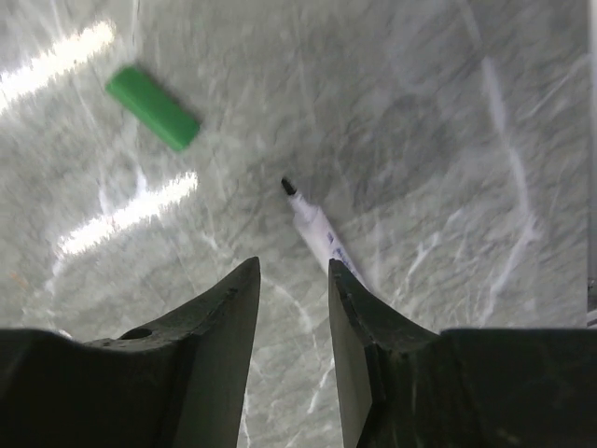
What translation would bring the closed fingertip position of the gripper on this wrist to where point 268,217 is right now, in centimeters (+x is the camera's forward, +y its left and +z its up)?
(0.9, 1.1, 2.1)

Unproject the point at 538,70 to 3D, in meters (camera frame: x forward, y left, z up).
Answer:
(0.140, -0.090, 0.059)

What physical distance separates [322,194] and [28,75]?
0.110m

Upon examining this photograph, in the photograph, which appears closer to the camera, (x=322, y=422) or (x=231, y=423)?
(x=231, y=423)

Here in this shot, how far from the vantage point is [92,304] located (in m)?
0.171

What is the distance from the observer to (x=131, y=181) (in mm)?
141

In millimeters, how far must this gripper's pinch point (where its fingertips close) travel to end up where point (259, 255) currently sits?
25

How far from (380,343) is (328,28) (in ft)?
0.338

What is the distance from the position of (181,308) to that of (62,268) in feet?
0.320

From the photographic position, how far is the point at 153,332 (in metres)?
0.075

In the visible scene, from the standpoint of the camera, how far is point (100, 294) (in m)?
0.168

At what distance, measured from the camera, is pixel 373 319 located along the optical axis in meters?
0.085

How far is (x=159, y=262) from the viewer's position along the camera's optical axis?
16.3 centimetres

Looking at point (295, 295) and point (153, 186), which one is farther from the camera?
point (295, 295)

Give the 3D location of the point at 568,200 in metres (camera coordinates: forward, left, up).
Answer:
(0.178, -0.129, 0.011)

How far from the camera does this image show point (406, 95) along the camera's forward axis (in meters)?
0.138

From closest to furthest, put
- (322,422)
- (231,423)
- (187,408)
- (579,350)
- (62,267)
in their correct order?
(579,350) → (187,408) → (231,423) → (62,267) → (322,422)

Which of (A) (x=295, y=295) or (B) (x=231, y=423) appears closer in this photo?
(B) (x=231, y=423)

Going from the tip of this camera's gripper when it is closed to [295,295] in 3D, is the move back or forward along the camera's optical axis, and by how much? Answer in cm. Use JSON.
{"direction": "forward", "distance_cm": 3.6}

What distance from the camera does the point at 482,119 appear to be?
0.487 feet

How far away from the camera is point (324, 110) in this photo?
13.7 centimetres

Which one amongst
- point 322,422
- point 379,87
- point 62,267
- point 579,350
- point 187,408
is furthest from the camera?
point 322,422

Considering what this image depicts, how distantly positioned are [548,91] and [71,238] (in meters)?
0.204

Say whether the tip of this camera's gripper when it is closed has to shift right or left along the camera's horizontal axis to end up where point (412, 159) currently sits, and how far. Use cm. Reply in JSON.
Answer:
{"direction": "right", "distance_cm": 5.0}

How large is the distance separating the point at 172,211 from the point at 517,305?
20.0 centimetres

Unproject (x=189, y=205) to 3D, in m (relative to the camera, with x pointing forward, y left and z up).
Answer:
(0.150, 0.048, 0.007)

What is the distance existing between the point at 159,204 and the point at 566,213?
194 mm
